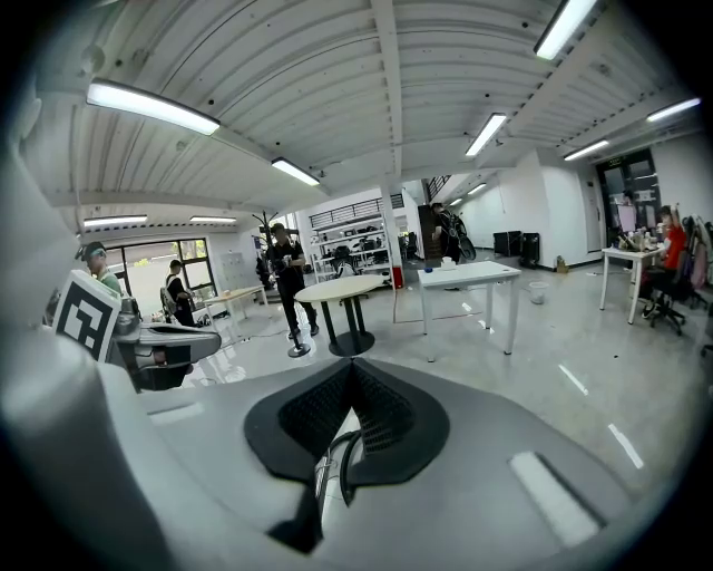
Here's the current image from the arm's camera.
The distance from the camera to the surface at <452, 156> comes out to 2.8 metres.
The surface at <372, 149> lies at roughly 2.3 metres from the camera.
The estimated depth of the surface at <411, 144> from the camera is 2.1 metres.
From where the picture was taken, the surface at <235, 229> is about 5.0 metres away.
